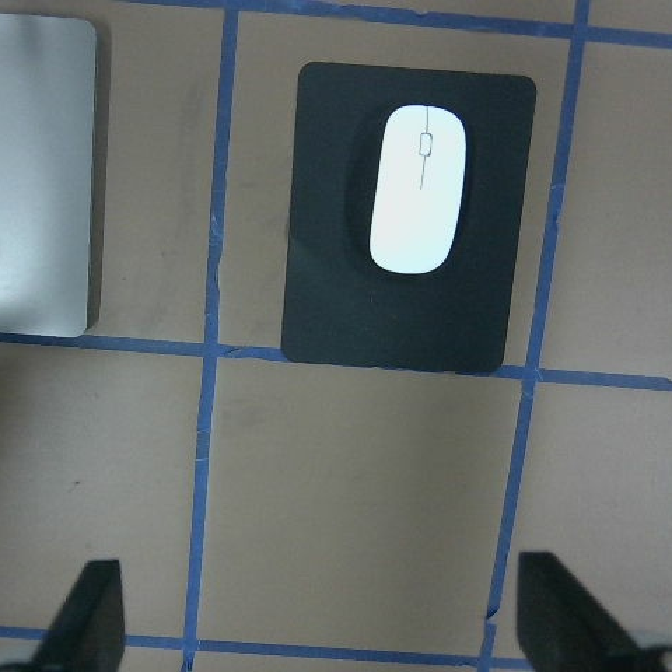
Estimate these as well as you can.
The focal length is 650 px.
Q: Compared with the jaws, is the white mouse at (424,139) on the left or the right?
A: right
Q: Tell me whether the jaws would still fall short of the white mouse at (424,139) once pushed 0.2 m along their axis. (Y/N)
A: Y
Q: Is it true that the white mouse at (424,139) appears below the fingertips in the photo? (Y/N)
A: N
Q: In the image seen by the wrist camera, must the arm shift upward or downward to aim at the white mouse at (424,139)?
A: up
